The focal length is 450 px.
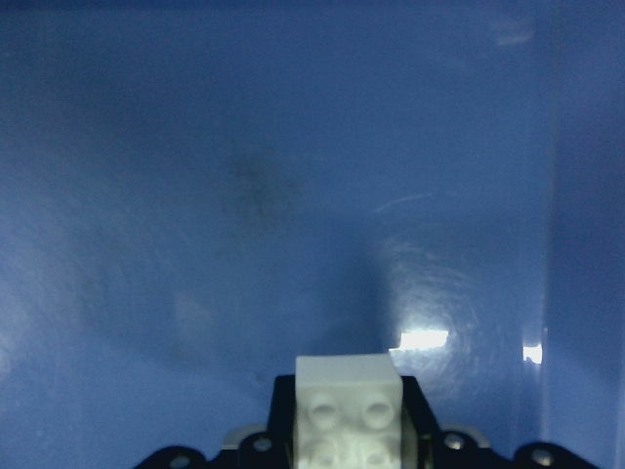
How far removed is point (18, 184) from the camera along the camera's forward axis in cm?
14.2

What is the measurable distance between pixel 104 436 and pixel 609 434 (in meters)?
0.176

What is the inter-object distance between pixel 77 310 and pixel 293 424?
80 millimetres

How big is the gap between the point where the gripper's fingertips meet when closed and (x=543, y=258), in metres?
0.086

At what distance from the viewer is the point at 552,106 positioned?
15.6 centimetres

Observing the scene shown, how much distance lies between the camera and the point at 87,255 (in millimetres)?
147

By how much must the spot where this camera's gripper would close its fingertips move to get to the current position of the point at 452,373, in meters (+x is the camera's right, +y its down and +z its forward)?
(0.038, -0.007, 0.006)

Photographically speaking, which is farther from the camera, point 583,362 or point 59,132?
point 583,362

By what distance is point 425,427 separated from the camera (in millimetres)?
123

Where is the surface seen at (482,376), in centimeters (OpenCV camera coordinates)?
(6.2, 5.3, 16.8)

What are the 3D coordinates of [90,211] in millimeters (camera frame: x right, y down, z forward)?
(-73, -7, 145)

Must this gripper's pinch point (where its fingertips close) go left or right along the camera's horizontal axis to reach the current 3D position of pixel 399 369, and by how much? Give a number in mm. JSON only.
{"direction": "right", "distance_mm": 18}

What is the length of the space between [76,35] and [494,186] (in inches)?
5.66

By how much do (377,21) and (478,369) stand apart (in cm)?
12.8

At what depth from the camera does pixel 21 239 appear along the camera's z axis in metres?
0.144

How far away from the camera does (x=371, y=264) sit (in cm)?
15.7

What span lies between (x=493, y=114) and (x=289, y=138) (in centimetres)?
7.0

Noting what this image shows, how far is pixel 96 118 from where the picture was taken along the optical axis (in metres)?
0.141

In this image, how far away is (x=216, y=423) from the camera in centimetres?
16.0

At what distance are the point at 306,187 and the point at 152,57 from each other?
6.3cm

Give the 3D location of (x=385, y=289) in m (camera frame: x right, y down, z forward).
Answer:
(0.024, 0.020, 0.159)

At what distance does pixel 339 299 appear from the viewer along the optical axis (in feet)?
0.518

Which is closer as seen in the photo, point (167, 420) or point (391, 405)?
point (391, 405)
